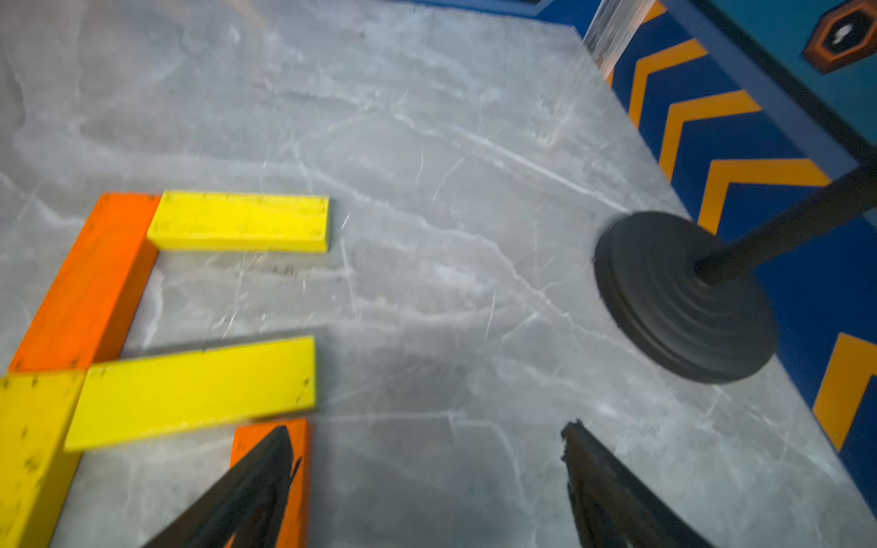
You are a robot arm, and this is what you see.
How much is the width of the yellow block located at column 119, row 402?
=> Approx. 3.0 centimetres.
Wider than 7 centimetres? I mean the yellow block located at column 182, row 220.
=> No.
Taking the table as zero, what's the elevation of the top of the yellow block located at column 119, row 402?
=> Approx. 1.5 centimetres.
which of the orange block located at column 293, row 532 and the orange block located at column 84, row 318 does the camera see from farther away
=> The orange block located at column 84, row 318.
